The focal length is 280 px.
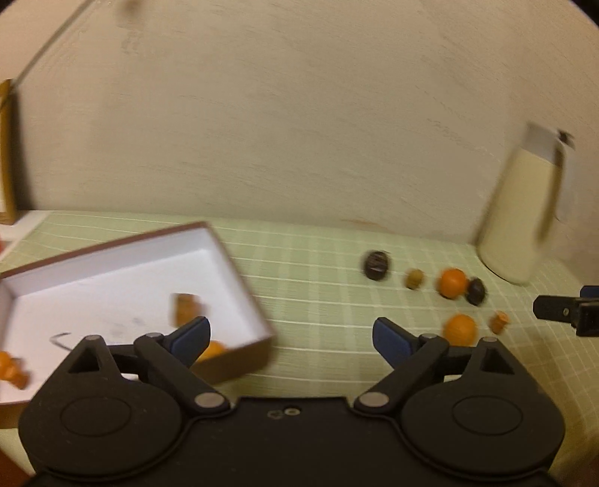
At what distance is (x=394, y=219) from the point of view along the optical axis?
46.7cm

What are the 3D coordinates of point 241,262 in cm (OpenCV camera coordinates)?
(-6.8, 1.1, 35.9)

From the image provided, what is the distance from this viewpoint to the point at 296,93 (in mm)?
363

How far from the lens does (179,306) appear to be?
24.5cm

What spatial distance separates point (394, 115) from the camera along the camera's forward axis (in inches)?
14.64

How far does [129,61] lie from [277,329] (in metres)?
0.477

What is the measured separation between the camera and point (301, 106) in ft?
1.227

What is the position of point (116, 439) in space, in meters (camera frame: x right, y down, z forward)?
(-0.037, 0.039, 0.039)

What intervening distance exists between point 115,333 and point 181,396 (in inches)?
9.38

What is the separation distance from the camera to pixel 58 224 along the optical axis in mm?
391

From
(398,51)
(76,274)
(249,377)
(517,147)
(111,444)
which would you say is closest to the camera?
(111,444)

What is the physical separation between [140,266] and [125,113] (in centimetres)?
27.7

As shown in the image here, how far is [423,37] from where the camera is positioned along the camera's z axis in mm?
293

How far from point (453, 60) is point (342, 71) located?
0.622 ft

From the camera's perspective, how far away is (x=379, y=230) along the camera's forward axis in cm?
48.0

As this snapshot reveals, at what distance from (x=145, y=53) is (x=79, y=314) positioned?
0.404 metres

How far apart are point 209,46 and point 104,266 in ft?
1.157

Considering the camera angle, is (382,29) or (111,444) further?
(382,29)

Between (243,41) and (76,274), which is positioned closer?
(76,274)

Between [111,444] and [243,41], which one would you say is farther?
[243,41]

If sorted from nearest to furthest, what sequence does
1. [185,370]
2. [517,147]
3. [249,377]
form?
[185,370]
[249,377]
[517,147]

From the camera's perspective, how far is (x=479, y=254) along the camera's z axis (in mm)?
422

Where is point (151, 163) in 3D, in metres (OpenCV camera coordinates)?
(-0.248, -0.160, 0.423)
